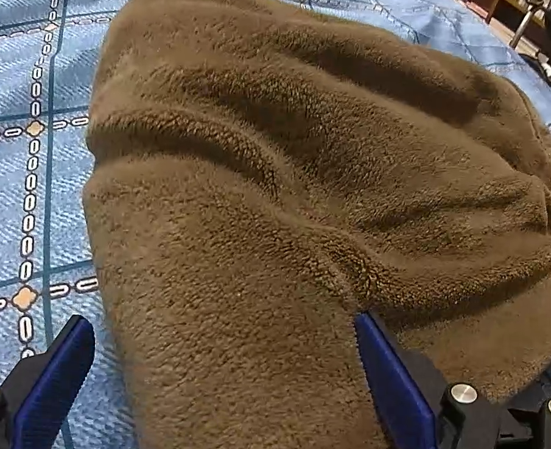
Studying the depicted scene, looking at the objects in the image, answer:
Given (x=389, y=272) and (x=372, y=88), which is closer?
(x=389, y=272)

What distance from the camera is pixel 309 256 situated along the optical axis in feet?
0.352

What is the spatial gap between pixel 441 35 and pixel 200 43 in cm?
44.5

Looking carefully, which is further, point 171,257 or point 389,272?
point 389,272

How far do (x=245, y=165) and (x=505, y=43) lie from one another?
26.18 inches

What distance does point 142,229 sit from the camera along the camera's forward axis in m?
0.094

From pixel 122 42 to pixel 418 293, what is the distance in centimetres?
15.2

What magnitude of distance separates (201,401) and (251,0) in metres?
0.172

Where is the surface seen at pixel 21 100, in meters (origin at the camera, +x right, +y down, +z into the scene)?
(-0.176, -0.088, 0.208)

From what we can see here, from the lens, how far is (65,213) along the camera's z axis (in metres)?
0.175

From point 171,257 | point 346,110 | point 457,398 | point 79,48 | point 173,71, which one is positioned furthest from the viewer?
point 79,48

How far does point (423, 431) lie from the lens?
0.067 m

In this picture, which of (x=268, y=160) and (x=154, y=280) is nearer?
(x=154, y=280)

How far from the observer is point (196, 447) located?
0.233 feet

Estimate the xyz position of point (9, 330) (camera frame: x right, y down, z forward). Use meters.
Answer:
(-0.116, 0.049, 0.131)

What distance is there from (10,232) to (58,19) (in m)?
0.221

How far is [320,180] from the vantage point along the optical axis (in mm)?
133

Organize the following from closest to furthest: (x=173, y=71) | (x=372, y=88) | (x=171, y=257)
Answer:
(x=171, y=257) → (x=173, y=71) → (x=372, y=88)

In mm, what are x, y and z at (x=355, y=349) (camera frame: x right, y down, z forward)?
(23, 35, 101)

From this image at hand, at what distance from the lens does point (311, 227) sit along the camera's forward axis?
11.4 centimetres

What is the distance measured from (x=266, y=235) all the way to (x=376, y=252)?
0.141 feet

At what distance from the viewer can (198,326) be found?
0.084 metres

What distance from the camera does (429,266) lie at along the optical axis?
0.129 metres
